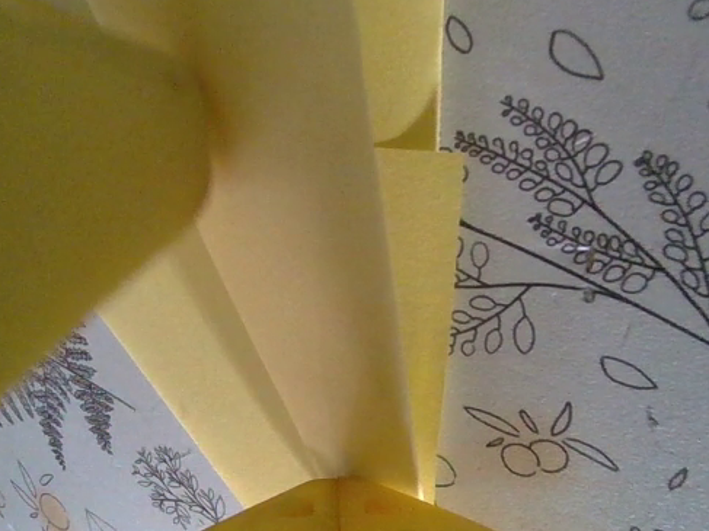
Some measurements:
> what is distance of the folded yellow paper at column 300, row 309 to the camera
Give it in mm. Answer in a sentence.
The folded yellow paper at column 300, row 309 lies at roughly 85mm from the camera.
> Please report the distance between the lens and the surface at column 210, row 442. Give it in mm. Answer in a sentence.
In this image, the depth of the surface at column 210, row 442 is roughly 103mm.
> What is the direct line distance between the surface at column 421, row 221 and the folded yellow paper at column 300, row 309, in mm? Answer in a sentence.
The vector from the surface at column 421, row 221 to the folded yellow paper at column 300, row 309 has a length of 23mm.
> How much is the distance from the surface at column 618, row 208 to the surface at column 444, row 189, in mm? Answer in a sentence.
A string stretched from the surface at column 618, row 208 to the surface at column 444, row 189 would measure 20mm.
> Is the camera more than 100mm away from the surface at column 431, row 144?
No
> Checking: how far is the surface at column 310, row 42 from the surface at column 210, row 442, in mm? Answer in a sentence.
In the real scene, the surface at column 310, row 42 and the surface at column 210, row 442 are separated by 71mm, point to point.
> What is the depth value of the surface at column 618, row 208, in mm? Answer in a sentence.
The camera's distance to the surface at column 618, row 208 comes out to 65mm.
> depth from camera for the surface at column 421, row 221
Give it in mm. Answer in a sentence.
Looking through the camera, the surface at column 421, row 221 is about 75mm away.
